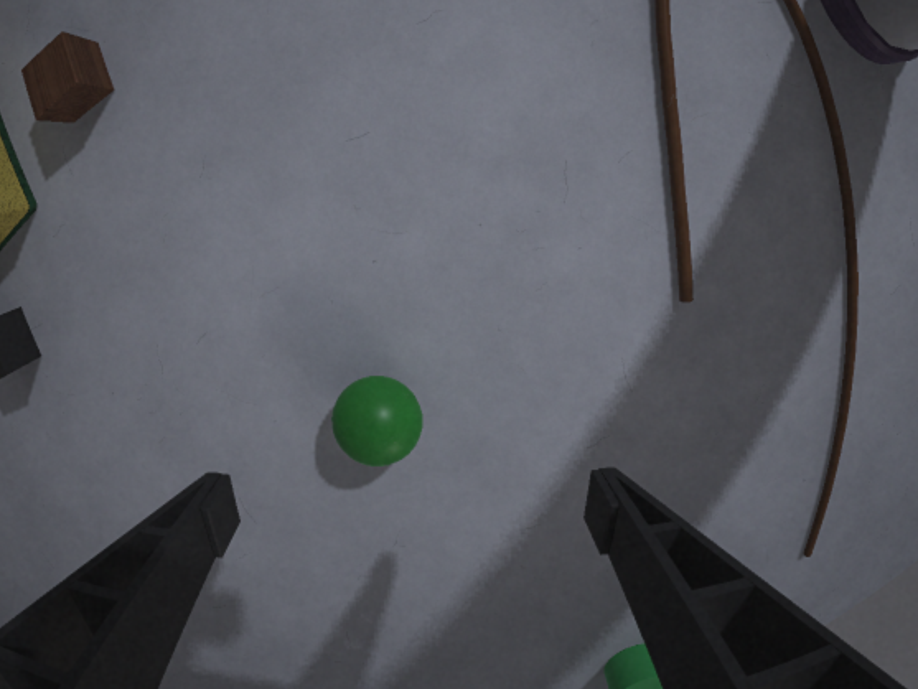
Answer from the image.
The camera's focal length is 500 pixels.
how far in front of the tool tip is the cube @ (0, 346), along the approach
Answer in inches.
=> Estimated 3.8in.
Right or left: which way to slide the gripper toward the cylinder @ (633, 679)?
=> The answer is right.
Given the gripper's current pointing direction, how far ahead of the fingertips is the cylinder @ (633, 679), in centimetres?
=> 8.6cm forward.
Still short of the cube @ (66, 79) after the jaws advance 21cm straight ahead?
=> no
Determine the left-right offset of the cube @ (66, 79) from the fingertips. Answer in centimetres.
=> Just about 15.5cm to the left.
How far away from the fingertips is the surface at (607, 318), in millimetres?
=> It's 144mm.
